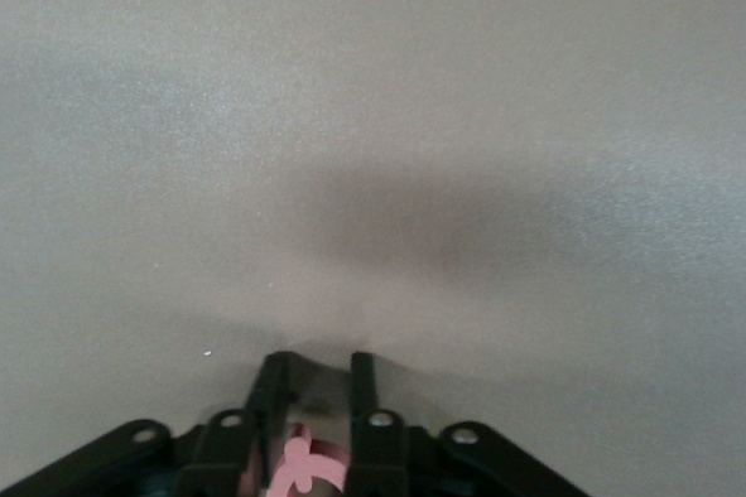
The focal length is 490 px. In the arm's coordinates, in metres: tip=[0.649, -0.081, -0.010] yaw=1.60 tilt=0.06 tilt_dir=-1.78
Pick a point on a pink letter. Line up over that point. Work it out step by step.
Pink letter: pixel (307, 474)
Spot straight below the gripper: (315, 402)
Gap right in the picture ≈ -0.002 m
Gap up in the picture ≈ -0.019 m
Picture right, in the arm's axes = (cos(yaw), sin(yaw)) = (cos(1.60), sin(1.60)) = (-0.029, 1.000)
Picture up, in the arm's axes = (-sin(yaw), cos(yaw)) = (-1.000, -0.029)
Move = gap right × picture right + gap up × picture up = -0.002 × (-0.029, 1.000) + (-0.019) × (-1.000, -0.029) = (0.019, -0.001) m
New position = tip + move = (0.649, -0.081) + (0.019, -0.001) = (0.668, -0.082) m
Distance to move = √(0.019² + (-0.001)²) = 0.019 m
Lined up before moving (within 0.02 m)? 0.019 < 0.02, so yes
